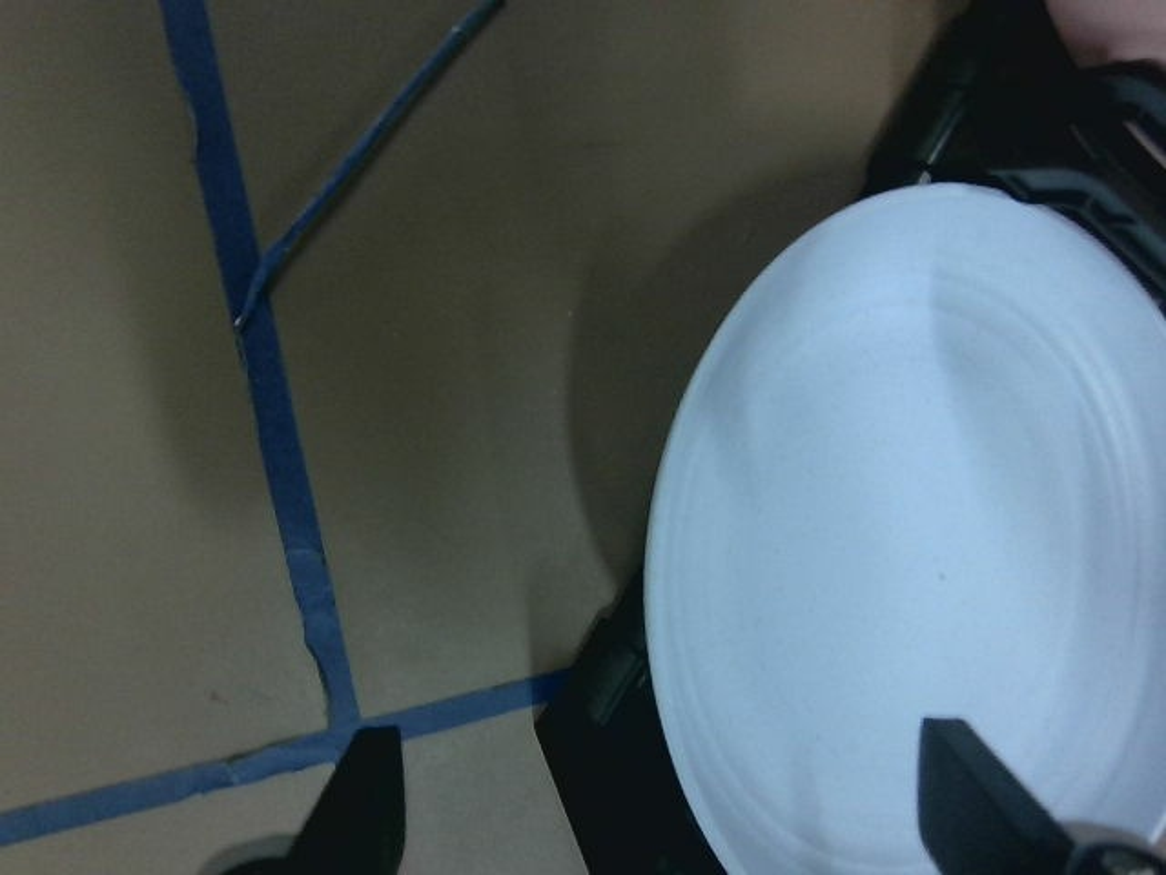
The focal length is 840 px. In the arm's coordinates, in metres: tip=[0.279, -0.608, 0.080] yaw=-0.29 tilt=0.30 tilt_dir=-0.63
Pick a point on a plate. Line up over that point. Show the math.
Plate: pixel (908, 509)
Spot straight below the gripper: (546, 577)
Offset right in the image ≈ 0.105 m
Offset up in the image ≈ 0.017 m
Image right, in the arm's axes = (cos(yaw), sin(yaw)) = (cos(-0.29), sin(-0.29)) = (0.958, -0.286)
Image up, in the arm's axes = (-sin(yaw), cos(yaw)) = (0.286, 0.958)
Move = offset right · image right + offset up · image up = 0.105 · (0.958, -0.286) + 0.017 · (0.286, 0.958) = (0.105, -0.014) m
Goal = tip + move = (0.279, -0.608) + (0.105, -0.014) = (0.384, -0.622) m
Distance to move = √(0.105² + (-0.014)²) = 0.106 m
Lined up already (within 0.02 m)? 0.106 ≥ 0.02, so no
